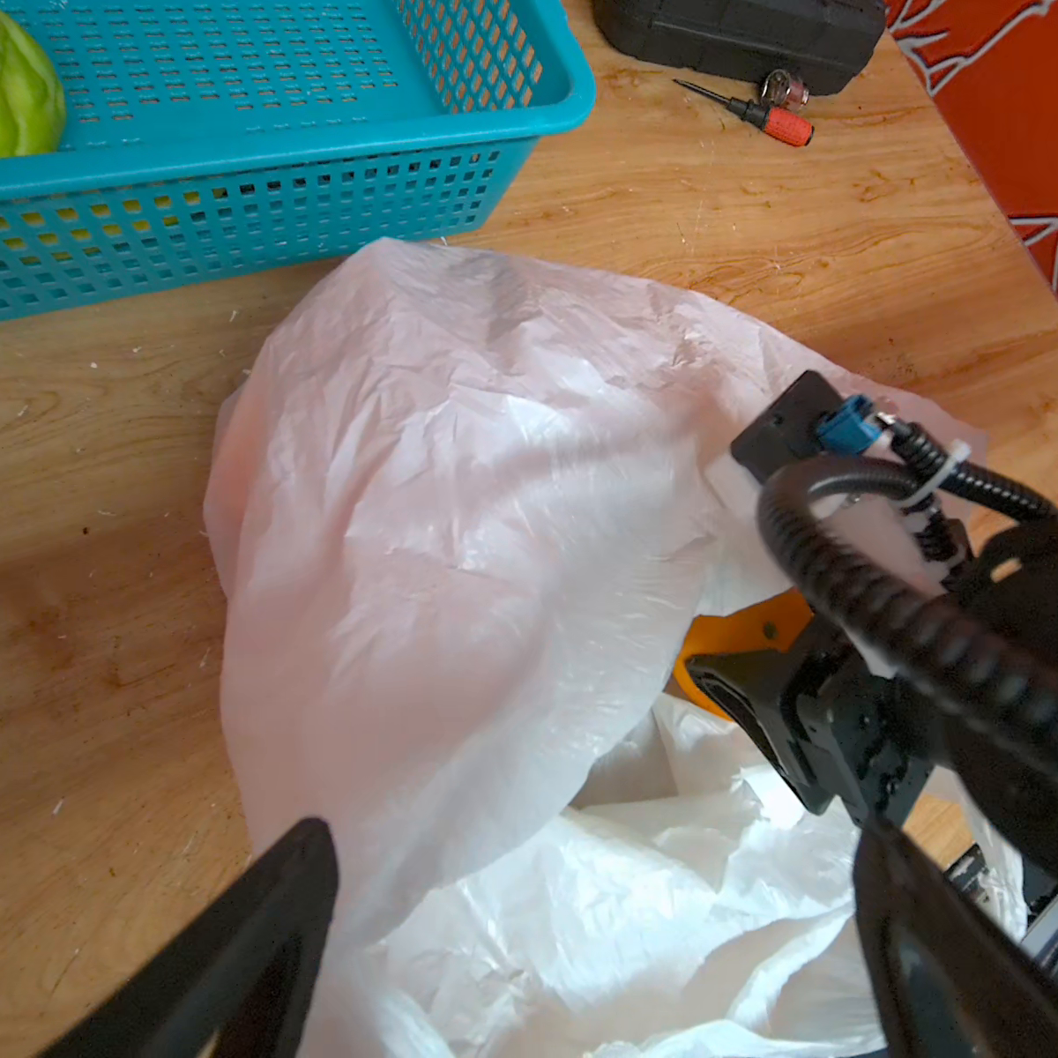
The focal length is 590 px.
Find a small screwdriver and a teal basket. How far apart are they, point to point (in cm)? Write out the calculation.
Small screwdriver: at (785, 126), depth ~ 49.3 cm
Teal basket: at (303, 82), depth ~ 36.5 cm
Gap across the image ~ 34.2 cm
Depth gap = 49.3 - 36.5 = 12.8 cm
Straight-line distance = sqrt(gap across the image**2 + depth gap**2) = sqrt(34.2**2 + 12.8**2) = 36.5 cm
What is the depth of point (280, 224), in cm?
28.2
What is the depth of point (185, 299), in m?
0.304
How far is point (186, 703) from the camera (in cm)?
25.1
